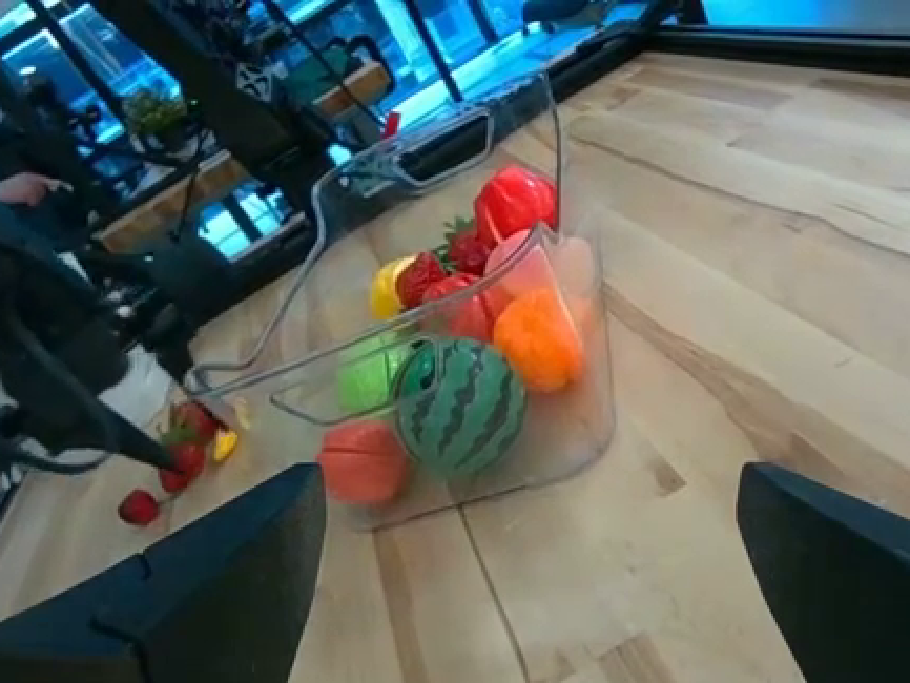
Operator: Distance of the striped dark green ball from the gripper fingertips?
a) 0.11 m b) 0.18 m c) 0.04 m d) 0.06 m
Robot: b) 0.18 m
